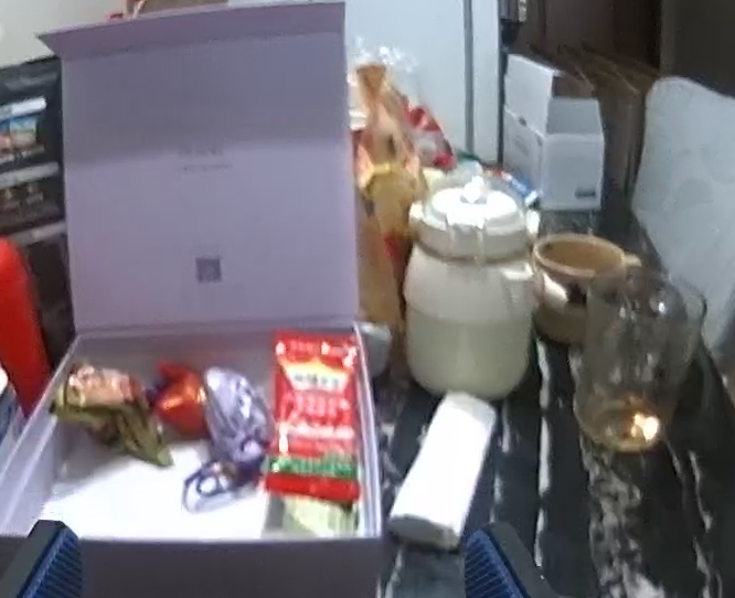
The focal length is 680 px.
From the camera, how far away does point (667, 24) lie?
3.35 m

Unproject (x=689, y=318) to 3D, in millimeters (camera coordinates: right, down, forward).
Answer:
(211, 9, 409)

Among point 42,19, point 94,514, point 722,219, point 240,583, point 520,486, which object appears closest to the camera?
point 240,583

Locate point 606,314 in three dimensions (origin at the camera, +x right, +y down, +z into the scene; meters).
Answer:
(0.158, 0.009, 0.429)

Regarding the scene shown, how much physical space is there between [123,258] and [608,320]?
0.35 meters

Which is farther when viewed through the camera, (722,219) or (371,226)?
(722,219)

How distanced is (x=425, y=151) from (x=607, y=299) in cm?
45.7

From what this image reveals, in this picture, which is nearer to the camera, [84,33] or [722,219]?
[84,33]

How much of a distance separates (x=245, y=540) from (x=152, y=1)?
580mm

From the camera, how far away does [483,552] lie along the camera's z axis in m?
0.12

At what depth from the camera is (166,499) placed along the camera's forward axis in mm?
413

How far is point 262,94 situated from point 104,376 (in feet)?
0.78

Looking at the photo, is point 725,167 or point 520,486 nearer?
point 520,486

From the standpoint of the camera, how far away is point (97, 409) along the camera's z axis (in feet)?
1.39

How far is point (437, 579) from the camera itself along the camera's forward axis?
36.0 centimetres

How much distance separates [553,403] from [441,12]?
0.77m

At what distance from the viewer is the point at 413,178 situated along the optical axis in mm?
505

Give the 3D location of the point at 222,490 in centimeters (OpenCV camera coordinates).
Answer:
(-9.3, 12.4, 42.1)

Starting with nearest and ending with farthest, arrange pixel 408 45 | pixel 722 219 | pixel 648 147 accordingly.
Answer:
pixel 722 219
pixel 648 147
pixel 408 45

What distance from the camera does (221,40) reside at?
48.3cm

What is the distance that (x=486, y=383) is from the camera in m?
0.49

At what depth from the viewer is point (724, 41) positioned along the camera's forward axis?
2.84m

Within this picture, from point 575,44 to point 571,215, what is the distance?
3.25 m
